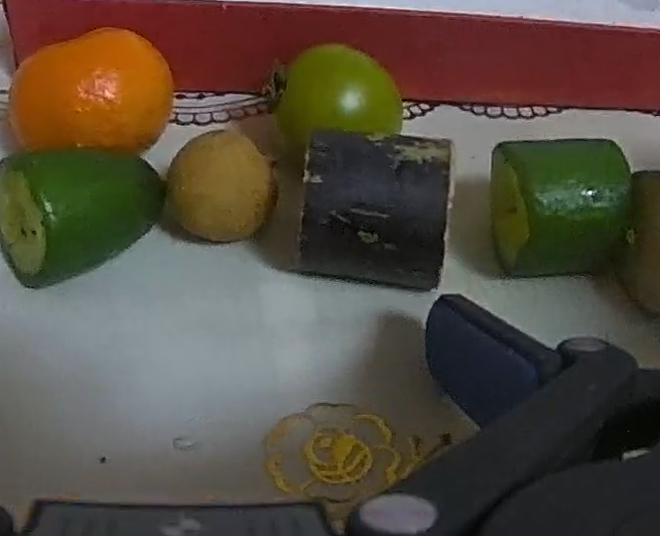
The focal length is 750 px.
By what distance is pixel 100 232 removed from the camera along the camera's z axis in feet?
0.531

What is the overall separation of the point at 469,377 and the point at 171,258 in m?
0.081

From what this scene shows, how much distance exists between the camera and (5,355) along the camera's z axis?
5.96 inches

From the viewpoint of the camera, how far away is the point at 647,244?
167 mm

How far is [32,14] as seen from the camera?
0.657 feet

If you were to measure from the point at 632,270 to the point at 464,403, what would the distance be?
0.222 ft

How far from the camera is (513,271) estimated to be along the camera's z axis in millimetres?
179

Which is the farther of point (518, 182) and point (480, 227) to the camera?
point (480, 227)

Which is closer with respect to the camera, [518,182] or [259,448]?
[259,448]

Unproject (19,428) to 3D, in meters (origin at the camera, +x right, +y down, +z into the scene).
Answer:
(-0.060, 0.034, 0.139)

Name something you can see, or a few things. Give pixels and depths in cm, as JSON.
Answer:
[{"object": "shallow red tray", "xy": [433, 58], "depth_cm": 21.7}, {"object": "green round fruit", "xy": [340, 101], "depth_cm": 18.7}, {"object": "small yellow fruit", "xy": [219, 186], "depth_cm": 16.9}]

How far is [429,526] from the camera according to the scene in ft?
0.221

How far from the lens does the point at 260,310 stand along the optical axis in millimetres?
169

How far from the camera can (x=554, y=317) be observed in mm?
175

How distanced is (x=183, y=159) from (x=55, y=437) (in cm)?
7.1

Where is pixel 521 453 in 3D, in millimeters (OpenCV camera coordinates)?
(21, 21, 79)

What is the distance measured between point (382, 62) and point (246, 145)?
0.065 meters

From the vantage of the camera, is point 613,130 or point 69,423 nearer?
point 69,423
